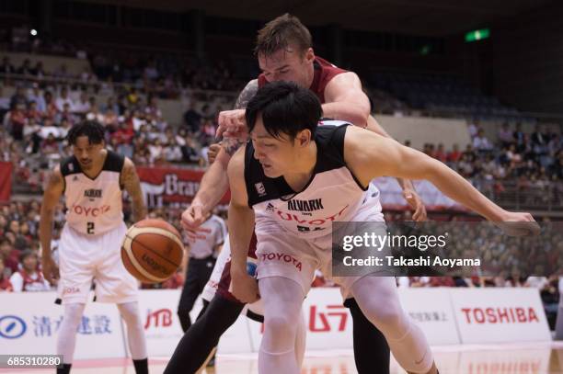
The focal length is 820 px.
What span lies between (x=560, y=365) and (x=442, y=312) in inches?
133

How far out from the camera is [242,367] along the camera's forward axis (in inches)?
347

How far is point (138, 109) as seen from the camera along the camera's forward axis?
21031 millimetres

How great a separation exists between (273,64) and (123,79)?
20.4 m

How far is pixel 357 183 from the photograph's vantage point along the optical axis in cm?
379

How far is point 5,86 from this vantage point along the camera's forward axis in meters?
20.0

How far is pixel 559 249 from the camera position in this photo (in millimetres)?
7461

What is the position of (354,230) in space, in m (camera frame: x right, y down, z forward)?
(0.36, 0.22, 4.09)

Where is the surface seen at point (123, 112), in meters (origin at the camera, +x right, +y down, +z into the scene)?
(-3.85, -1.82, 20.08)

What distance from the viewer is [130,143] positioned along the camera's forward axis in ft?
60.8

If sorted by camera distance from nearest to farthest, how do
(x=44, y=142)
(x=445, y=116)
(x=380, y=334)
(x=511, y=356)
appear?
(x=380, y=334) → (x=511, y=356) → (x=44, y=142) → (x=445, y=116)

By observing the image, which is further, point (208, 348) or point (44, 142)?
point (44, 142)

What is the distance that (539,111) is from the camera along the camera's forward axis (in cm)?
3023

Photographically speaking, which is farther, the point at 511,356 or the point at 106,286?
the point at 511,356

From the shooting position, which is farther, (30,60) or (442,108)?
(442,108)

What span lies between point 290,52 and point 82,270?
123 inches

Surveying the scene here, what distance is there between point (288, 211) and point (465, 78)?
99.4 feet

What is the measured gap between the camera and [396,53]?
33219mm

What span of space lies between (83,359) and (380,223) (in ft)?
21.0

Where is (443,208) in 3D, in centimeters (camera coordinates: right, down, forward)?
(379, 49, 1920)

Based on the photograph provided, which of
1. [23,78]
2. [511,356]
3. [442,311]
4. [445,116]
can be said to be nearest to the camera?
[511,356]

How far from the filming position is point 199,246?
10.4 meters

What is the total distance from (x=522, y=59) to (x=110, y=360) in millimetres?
25369
